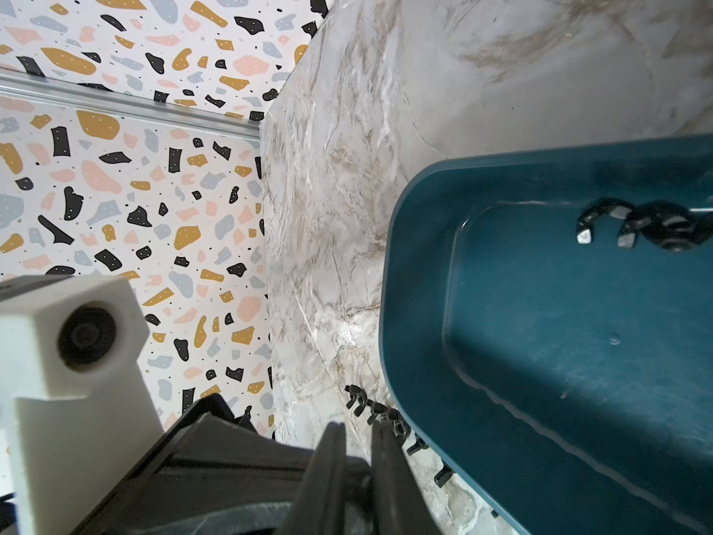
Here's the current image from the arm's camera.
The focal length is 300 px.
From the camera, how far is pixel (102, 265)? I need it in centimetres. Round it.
Around 61 centimetres.
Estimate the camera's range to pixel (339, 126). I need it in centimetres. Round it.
Close to 40 centimetres.
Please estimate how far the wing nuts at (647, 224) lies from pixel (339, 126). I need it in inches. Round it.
Around 14 inches.
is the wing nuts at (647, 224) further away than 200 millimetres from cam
No
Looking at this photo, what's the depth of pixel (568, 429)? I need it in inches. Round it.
Estimated at 7 inches.
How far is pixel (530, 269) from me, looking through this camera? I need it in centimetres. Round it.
About 19 centimetres from the camera.
